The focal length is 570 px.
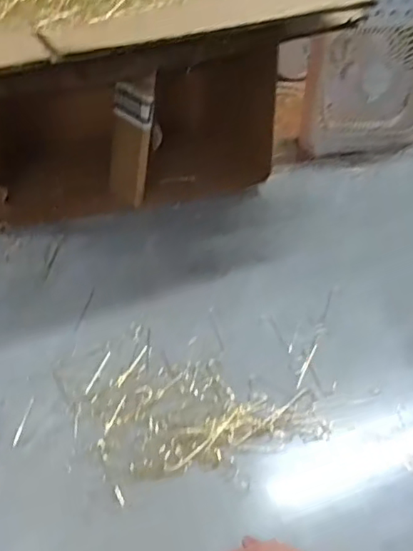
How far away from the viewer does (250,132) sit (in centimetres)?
71.1

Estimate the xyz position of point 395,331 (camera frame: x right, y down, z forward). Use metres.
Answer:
(0.190, 0.056, 0.566)

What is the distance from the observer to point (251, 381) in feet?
1.66

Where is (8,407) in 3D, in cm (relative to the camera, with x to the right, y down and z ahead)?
(-16.8, 11.1, 48.7)

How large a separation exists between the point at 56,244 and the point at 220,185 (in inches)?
9.09

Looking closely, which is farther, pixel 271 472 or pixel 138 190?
pixel 138 190

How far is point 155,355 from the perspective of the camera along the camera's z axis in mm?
531

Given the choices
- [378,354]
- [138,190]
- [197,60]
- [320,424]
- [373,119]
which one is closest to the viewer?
[320,424]

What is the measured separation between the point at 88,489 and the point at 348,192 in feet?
1.72

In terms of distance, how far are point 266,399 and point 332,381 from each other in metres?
0.06

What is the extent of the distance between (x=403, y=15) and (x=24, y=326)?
2.095 ft

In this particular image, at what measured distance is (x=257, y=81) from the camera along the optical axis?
666 millimetres

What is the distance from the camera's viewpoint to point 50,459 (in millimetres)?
449

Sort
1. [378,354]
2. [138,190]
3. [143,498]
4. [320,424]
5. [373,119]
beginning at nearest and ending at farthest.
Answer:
[143,498] < [320,424] < [378,354] < [138,190] < [373,119]

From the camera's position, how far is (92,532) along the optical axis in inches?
15.92

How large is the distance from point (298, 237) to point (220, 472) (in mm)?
330

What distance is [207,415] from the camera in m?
0.48

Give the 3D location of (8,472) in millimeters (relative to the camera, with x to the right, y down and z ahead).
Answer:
(-152, 152, 443)

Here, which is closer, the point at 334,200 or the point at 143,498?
the point at 143,498

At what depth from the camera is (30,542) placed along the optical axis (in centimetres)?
39.9

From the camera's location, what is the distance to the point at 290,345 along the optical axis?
538 mm

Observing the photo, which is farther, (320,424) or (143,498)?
(320,424)

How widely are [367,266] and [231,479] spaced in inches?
12.42
